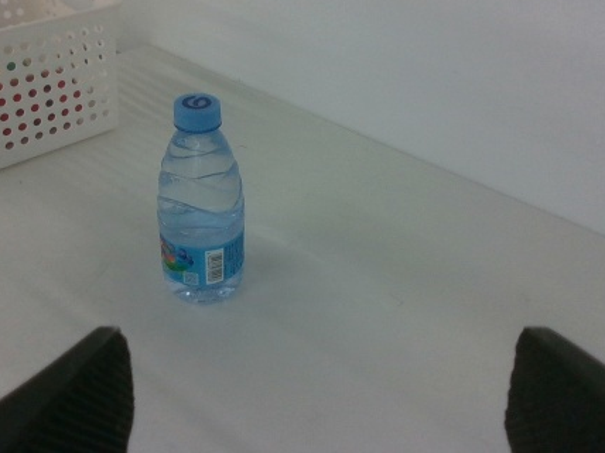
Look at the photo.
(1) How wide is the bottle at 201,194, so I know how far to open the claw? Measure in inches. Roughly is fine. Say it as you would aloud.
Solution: two inches
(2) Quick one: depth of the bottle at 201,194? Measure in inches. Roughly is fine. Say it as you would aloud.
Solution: seventeen inches
